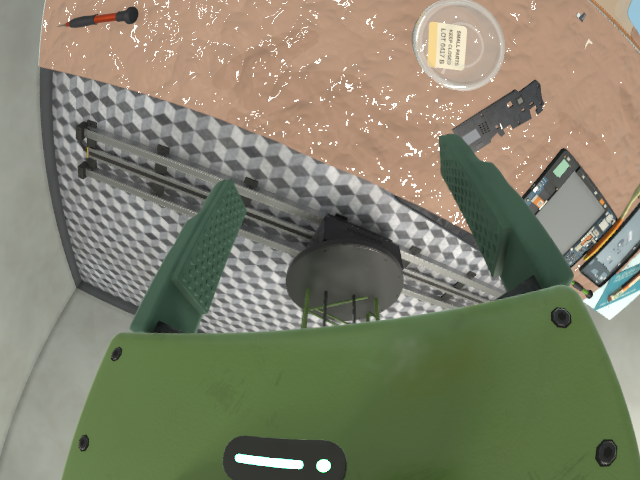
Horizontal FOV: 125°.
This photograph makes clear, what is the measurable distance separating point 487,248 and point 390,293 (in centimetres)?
117.2

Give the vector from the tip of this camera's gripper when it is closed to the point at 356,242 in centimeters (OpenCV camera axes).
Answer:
(12.4, 4.2, 91.2)

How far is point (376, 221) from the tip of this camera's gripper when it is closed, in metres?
1.17

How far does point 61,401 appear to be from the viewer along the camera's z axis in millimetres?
1181

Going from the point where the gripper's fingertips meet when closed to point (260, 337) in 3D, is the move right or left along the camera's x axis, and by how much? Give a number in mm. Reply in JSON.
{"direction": "left", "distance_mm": 19}

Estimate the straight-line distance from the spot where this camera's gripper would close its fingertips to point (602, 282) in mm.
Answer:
625

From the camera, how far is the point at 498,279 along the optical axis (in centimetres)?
150.9

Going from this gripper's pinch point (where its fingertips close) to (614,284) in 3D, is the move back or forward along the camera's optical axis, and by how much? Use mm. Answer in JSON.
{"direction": "forward", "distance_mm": 255}

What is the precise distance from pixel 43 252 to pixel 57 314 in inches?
23.80

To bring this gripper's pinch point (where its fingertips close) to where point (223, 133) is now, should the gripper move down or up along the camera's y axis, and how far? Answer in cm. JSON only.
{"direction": "up", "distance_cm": 37.7}

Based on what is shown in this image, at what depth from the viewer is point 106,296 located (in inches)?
72.50

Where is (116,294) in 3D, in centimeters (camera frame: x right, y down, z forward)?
(-156.5, 41.9, 186.3)

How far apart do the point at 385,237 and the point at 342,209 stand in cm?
23.5

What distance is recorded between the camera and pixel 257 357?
49 millimetres

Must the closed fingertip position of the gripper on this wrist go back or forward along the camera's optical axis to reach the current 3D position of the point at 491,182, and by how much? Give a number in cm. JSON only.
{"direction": "back", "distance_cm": 5.5}

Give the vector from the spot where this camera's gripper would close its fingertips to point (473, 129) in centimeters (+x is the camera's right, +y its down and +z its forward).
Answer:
(14.4, -7.7, 10.8)

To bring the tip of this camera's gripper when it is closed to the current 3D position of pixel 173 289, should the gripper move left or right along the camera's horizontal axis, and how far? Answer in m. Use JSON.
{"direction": "left", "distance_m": 0.060}

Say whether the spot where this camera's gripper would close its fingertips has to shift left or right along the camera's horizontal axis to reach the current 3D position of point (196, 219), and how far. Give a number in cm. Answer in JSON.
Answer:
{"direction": "left", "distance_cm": 6.1}

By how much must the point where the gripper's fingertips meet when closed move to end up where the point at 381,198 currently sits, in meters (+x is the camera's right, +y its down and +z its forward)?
(0.250, -0.141, 1.063)

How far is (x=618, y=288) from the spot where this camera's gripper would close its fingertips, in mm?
712
